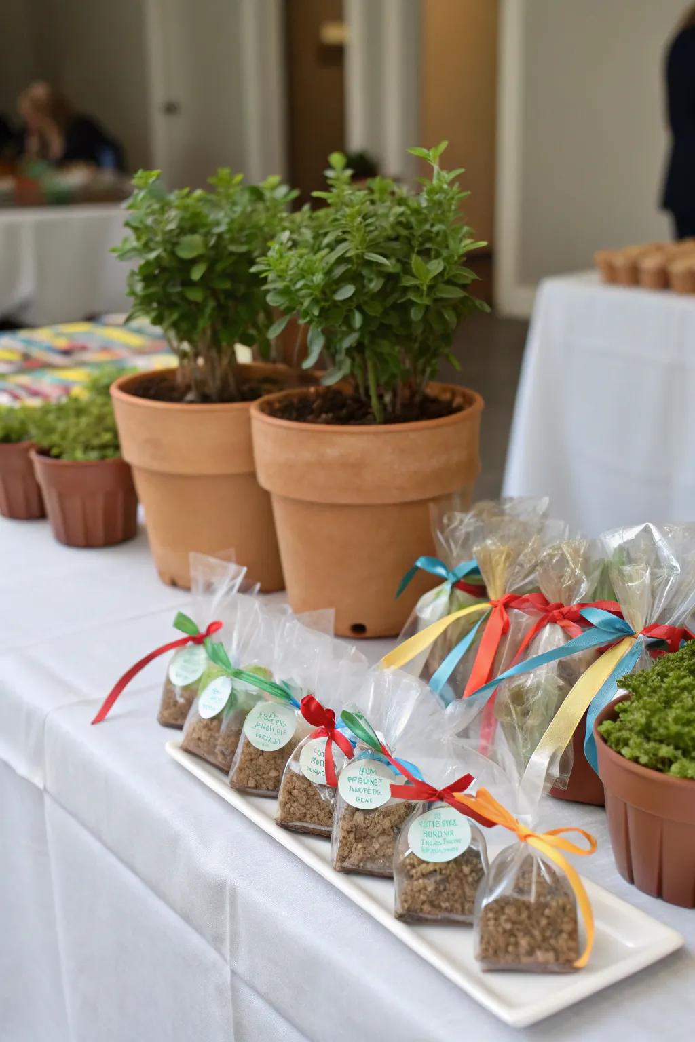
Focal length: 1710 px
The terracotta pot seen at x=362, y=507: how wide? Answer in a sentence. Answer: The real width of the terracotta pot seen at x=362, y=507 is roughly 20.0cm.
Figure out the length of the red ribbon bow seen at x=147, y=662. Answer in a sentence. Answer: From one end to the other, the red ribbon bow seen at x=147, y=662 is roughly 12.0cm.
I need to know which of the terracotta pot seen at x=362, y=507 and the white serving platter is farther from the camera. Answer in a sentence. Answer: Between the terracotta pot seen at x=362, y=507 and the white serving platter, the more distant from the lens is the terracotta pot.
